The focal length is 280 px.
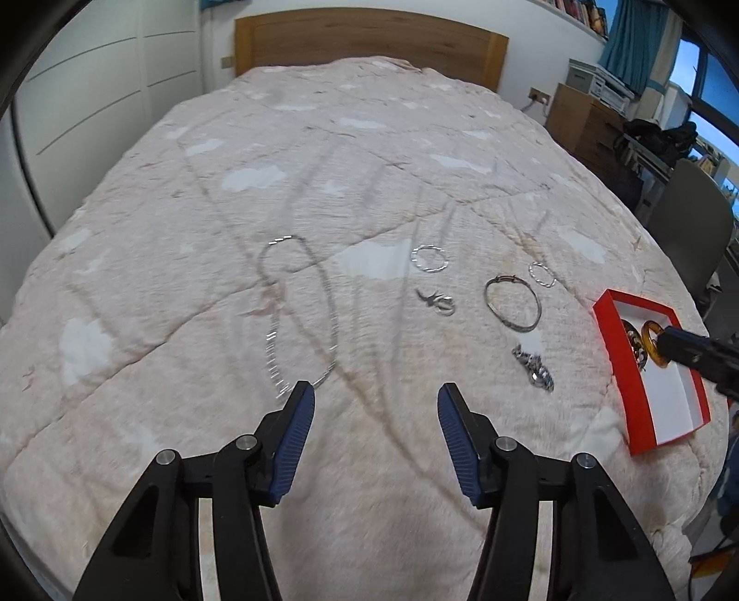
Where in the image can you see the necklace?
[295,318]

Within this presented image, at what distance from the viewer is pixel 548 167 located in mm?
606

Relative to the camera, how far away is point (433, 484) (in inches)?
6.75

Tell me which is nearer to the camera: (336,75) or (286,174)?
(286,174)

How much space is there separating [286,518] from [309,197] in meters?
0.35

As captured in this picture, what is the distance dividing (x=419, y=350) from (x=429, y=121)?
721 mm

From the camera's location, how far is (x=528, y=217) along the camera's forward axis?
384mm

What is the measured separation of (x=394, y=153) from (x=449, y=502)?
20.67 inches

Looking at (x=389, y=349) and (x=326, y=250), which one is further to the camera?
(x=326, y=250)

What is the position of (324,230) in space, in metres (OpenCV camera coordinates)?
(-0.056, -0.093, 0.301)

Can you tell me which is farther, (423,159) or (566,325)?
(423,159)

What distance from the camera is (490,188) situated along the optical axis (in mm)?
423

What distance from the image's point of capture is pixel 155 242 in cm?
26.5

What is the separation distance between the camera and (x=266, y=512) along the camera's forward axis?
149 mm

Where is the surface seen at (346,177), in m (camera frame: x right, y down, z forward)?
(-0.042, -0.200, 0.377)

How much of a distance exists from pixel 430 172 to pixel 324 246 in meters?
0.26

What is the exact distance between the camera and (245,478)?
0.06 m

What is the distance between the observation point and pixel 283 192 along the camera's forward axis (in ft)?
1.12
